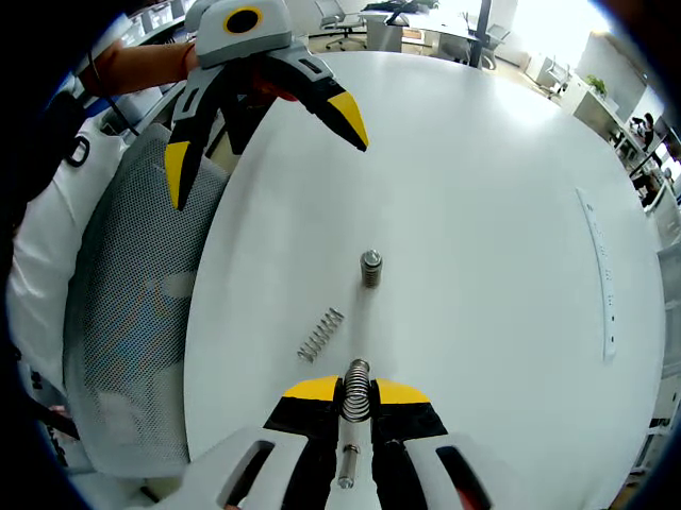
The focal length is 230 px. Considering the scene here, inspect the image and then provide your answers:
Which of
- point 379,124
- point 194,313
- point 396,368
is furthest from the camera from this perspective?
point 379,124

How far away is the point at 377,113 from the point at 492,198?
0.210 metres

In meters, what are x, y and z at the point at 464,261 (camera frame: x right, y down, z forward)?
(0.115, -0.010, 0.207)

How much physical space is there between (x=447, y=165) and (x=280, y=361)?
0.960 feet

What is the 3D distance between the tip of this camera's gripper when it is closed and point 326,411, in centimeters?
5.7

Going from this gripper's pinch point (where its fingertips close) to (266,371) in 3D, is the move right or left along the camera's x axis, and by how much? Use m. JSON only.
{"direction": "left", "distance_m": 0.083}

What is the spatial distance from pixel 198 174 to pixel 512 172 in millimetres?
431

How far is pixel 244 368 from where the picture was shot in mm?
190

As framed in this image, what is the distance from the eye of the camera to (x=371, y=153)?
0.255 meters

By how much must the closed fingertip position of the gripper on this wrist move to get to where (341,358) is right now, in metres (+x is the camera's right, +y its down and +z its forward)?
(-0.012, 0.015, 0.063)

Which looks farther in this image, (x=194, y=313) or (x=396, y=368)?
(x=194, y=313)

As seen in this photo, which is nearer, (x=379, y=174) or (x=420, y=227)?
(x=420, y=227)

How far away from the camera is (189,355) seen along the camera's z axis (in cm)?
19.5

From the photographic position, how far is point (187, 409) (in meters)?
0.175

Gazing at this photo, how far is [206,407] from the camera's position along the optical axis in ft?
0.580

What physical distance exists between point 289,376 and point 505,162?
0.388 meters

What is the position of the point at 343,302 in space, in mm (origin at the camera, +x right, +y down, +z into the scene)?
(-6, 28, 203)

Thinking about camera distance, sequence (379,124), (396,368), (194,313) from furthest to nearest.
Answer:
1. (379,124)
2. (194,313)
3. (396,368)

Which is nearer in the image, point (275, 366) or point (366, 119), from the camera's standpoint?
point (275, 366)

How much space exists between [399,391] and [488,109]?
1.577 feet

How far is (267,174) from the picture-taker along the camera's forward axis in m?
0.256

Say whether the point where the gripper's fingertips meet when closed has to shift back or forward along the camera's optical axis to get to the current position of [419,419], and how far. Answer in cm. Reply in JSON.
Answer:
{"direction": "back", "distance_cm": 5.7}

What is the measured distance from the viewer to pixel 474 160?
24.5cm

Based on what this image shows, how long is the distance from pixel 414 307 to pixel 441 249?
0.215 feet

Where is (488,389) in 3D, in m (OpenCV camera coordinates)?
(0.135, 0.115, 0.168)

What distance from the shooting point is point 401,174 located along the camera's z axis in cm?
24.2

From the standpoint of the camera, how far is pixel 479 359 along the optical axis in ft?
0.584
